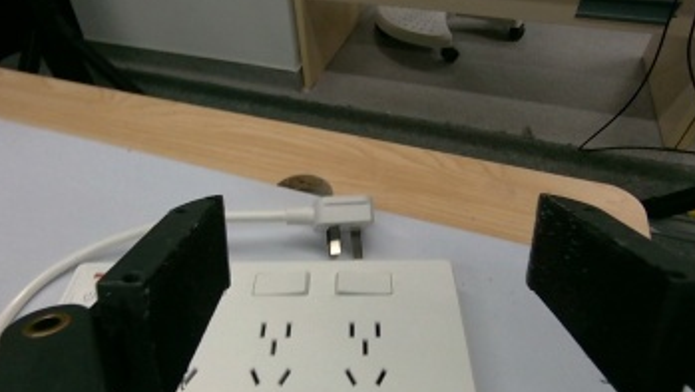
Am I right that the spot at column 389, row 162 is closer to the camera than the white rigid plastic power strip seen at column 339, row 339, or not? no
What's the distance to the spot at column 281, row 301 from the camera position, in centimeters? In camera coordinates, the spot at column 281, row 301 has a depth of 22.6 centimeters.
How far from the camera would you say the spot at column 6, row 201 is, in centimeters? Along the camera's viewing axis, the spot at column 6, row 201 is 32.0 centimeters out.
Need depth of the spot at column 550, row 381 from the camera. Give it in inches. The distance between the lens and the spot at column 550, row 381 is 8.6 inches.
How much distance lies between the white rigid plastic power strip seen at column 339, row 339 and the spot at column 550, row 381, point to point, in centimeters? Straight-line distance, the white rigid plastic power strip seen at column 339, row 339 to the spot at column 550, row 381: 10.8 centimeters.
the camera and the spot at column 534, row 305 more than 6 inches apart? yes
